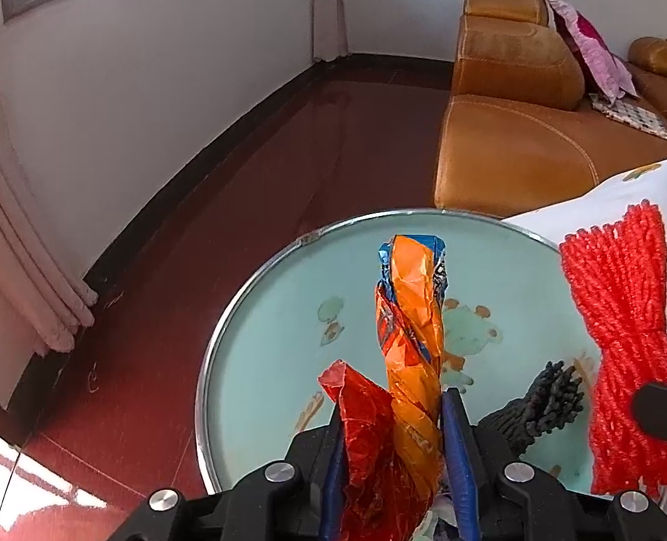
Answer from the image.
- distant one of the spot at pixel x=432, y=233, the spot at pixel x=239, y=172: the spot at pixel x=239, y=172
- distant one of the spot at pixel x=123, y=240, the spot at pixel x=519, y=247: the spot at pixel x=123, y=240
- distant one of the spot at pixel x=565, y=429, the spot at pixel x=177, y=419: the spot at pixel x=177, y=419
